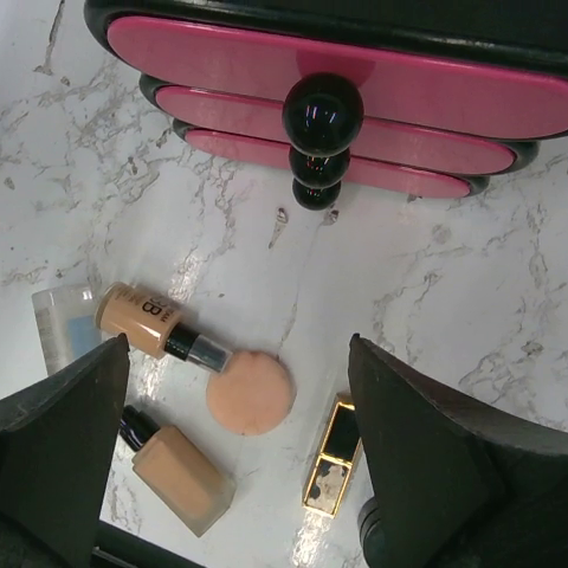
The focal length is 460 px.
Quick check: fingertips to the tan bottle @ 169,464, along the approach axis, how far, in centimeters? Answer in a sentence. Depth-wise, along the approach, the tan bottle @ 169,464 lies in front of the fingers by 2.9 cm.
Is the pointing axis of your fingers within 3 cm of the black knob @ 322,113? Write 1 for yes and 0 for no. 0
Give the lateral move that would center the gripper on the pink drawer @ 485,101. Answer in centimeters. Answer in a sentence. The left/right gap between the gripper fingers and the pink drawer @ 485,101 measures 8.7 cm to the right.
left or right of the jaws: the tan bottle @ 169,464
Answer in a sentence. Relative to the gripper, the tan bottle @ 169,464 is on the left.
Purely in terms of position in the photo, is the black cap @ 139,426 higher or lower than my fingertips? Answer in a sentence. The black cap @ 139,426 is lower in the photo.
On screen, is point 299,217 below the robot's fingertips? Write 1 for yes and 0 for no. 0.
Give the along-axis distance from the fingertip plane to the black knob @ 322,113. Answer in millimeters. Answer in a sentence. Looking down the gripper's axis, the fingertips are behind the black knob @ 322,113 by 75 mm.
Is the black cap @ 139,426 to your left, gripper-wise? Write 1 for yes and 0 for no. 1
